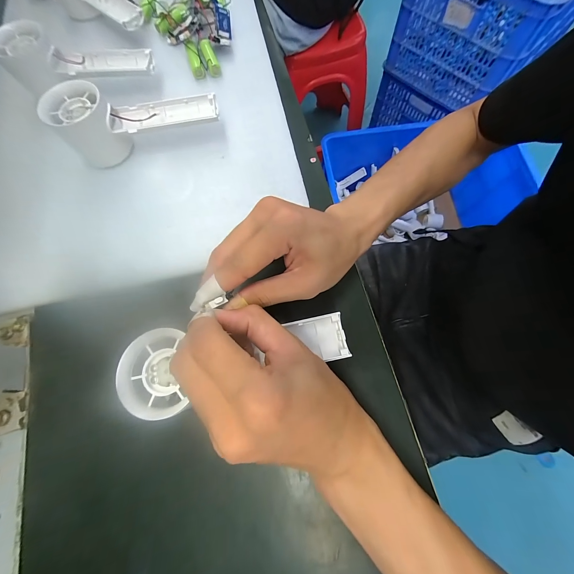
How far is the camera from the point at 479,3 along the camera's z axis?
26.23 inches

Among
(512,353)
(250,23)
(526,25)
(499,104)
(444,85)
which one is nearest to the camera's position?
(499,104)

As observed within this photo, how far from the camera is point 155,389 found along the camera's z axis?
17.9cm

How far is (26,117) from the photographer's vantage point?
0.969ft

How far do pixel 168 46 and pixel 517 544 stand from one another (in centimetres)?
73.7

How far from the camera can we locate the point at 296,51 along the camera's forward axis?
0.726m

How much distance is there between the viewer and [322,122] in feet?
4.181

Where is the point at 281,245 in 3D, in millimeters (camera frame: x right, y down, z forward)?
(-3, -26, 163)

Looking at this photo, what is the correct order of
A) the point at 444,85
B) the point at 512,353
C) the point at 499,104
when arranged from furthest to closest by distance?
the point at 444,85 > the point at 512,353 > the point at 499,104

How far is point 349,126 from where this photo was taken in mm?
1059

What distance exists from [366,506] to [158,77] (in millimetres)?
469

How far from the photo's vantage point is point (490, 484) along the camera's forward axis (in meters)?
0.366

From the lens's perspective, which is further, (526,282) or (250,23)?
(250,23)

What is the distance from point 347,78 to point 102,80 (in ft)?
2.699

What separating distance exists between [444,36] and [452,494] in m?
1.151

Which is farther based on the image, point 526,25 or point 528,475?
point 526,25

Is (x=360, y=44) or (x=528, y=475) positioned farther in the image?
(x=360, y=44)

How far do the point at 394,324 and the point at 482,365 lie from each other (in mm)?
115

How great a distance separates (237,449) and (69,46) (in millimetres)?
602

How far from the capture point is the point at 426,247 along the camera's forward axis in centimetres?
43.3

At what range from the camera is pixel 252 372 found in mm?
121

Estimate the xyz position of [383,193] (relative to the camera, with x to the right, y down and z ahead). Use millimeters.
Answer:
(88, -85, 236)

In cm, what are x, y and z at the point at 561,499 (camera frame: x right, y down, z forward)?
(33.5, 25.9, 32.7)
